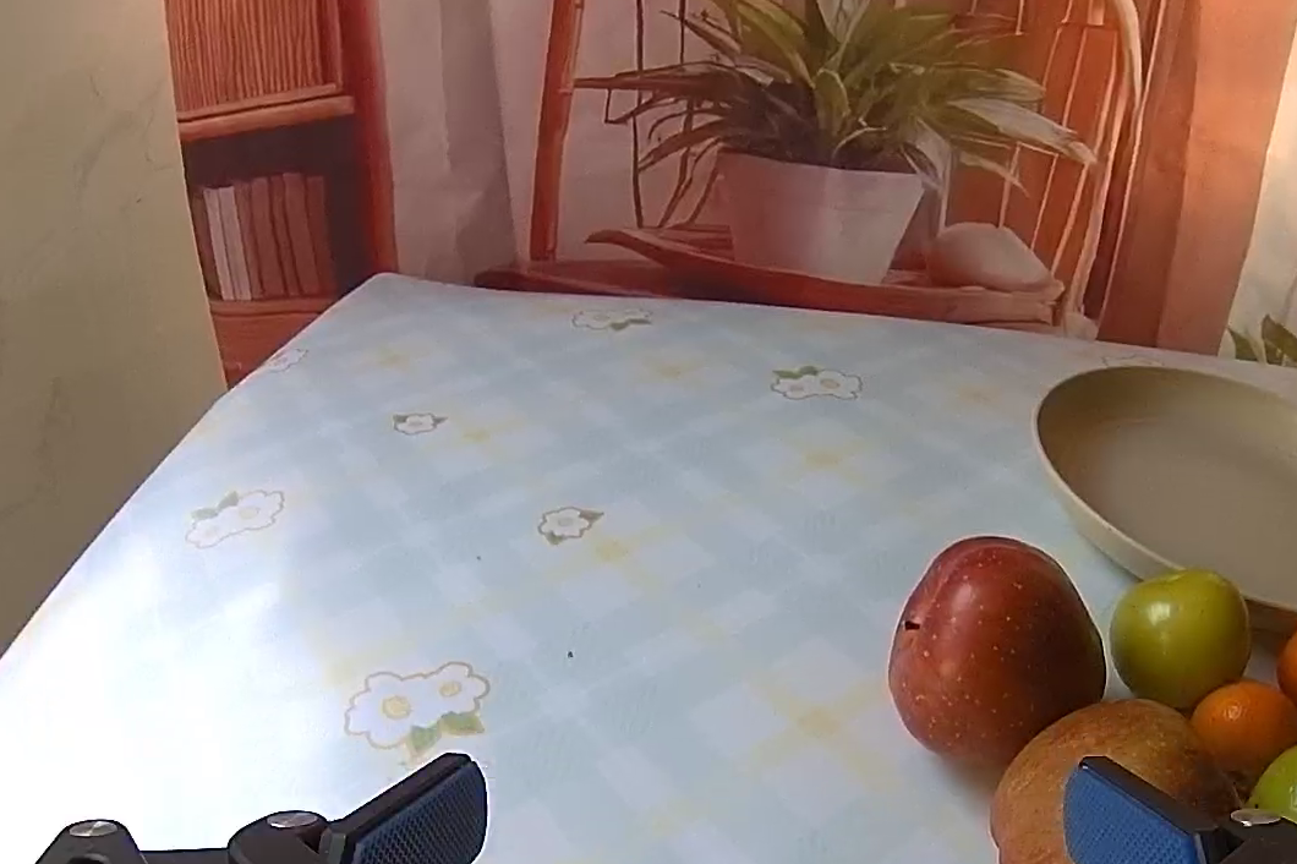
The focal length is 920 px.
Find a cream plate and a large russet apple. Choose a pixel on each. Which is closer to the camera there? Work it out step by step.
Cream plate: at (1172, 468), depth ≈ 40.3 cm
Large russet apple: at (996, 645), depth ≈ 22.9 cm
Comparison: 22.9 < 40.3
Closer: large russet apple
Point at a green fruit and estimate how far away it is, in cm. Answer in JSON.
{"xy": [1180, 634], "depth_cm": 25.3}
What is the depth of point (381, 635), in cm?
29.8
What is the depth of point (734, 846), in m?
0.24
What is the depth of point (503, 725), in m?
0.27
